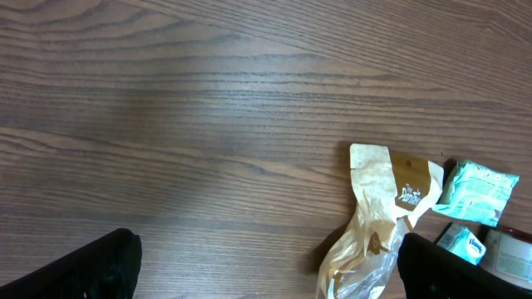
the snack bag seen at (396,178) left/right of gripper ... Right.
depth to the teal packet seen at (479,187) ... 338 millimeters.
forward reach from the gripper tips to the snack bag seen at (396,178) ... 169 millimeters.
the teal packet seen at (479,187) lateral position vs fingertips ... Right by 269 millimeters.
